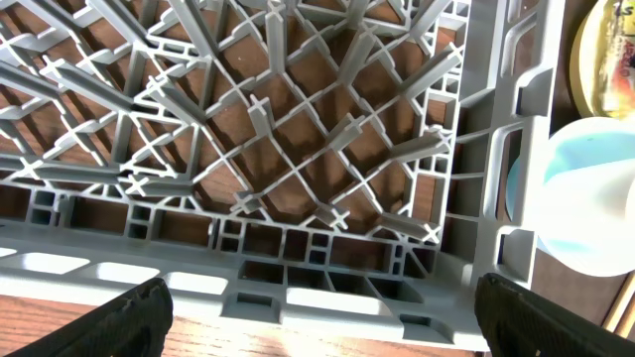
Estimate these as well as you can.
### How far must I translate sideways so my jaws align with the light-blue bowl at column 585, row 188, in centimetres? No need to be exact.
Right 19 cm

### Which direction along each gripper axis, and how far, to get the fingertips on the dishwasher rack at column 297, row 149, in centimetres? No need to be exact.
Left 2 cm; down 2 cm; forward 18 cm

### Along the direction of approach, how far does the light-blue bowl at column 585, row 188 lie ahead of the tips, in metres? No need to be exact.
~0.13 m

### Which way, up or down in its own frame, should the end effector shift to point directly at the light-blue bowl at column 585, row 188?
Down

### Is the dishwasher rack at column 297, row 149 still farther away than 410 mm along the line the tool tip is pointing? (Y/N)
N

